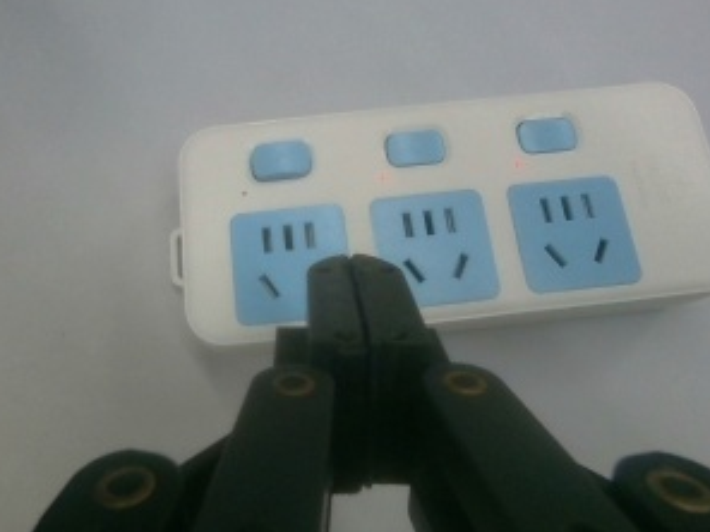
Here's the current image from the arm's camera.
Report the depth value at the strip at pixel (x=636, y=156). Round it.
about 17 cm
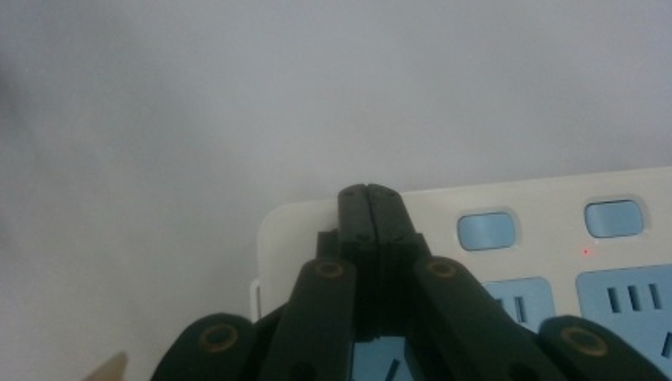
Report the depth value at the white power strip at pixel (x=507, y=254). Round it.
about 11 cm
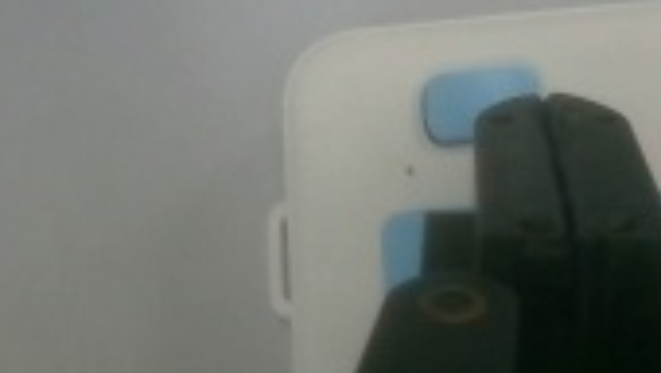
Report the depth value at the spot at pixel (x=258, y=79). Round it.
about 17 cm
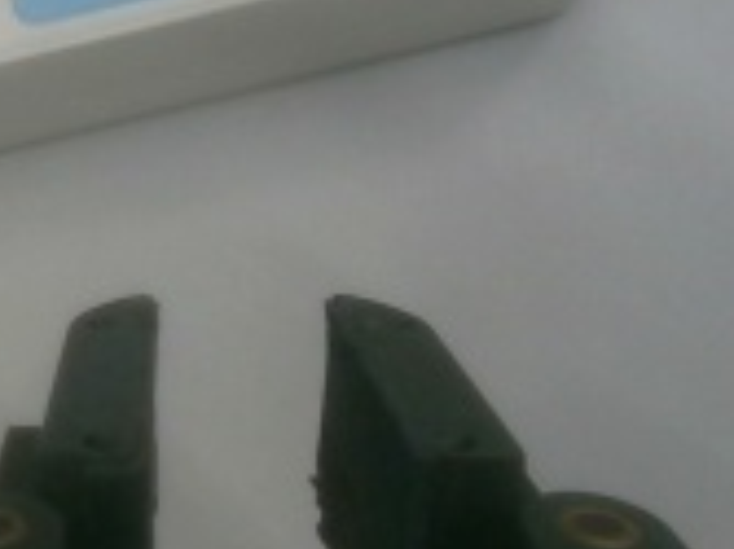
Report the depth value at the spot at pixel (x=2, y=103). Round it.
about 16 cm
